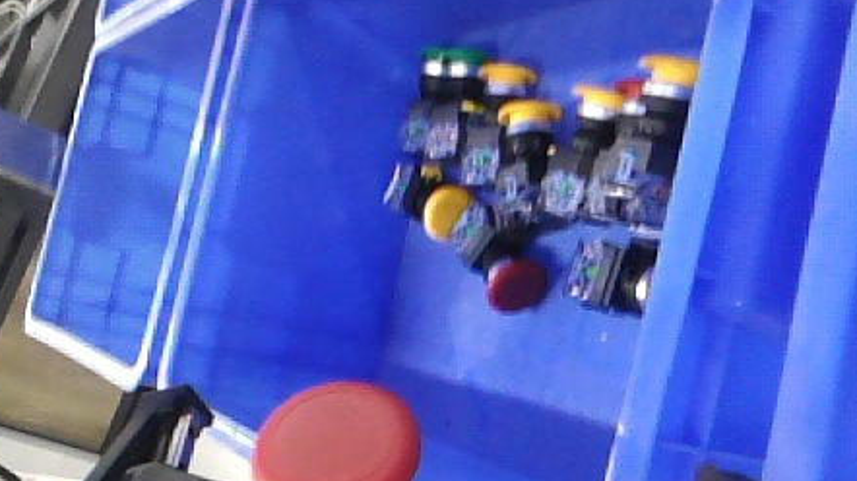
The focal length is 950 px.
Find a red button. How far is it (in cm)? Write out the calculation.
Pixel: (338, 450)
Opposite edges: (254, 453), (419, 453)
Apparent size = 419 - 254 = 165 px
True size: about 3.5 cm
Distance = focal length * true size / apparent size = 950 * 3.5 / 165 = 20.2 cm
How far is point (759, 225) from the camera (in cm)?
25.9
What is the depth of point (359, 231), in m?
0.684
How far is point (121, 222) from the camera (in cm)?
105.4
